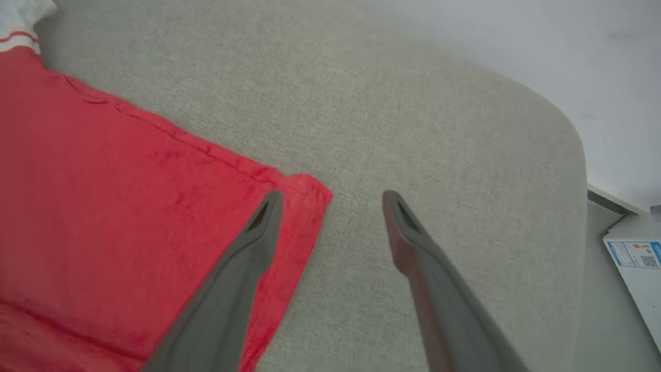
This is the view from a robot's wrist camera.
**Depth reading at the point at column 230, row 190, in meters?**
0.197 m

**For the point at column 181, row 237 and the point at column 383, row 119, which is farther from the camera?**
the point at column 383, row 119

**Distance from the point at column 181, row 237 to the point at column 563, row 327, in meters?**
0.346 m

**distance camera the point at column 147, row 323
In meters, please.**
0.172 m

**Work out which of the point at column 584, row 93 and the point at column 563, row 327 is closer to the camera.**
the point at column 563, row 327

